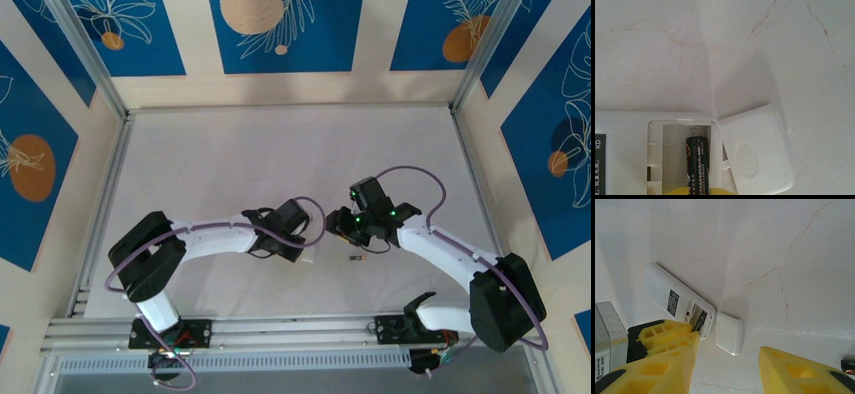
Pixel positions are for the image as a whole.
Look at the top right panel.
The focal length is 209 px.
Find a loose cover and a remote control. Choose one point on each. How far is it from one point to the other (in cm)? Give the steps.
Loose cover: pixel (757, 156), depth ≈ 11.0 cm
Remote control: pixel (606, 153), depth ≈ 8.6 cm
Gap in the image plane ≈ 7.0 cm
Depth gap = 11.0 − 8.6 = 2.4 cm
Straight-line distance = √(gap in the image plane² + depth gap²) = √(7.0² + 2.4²) = 7.4 cm
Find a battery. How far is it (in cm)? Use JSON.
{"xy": [697, 164], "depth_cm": 9.3}
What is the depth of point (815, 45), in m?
0.116
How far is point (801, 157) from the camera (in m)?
0.121
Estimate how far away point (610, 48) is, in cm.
10.0
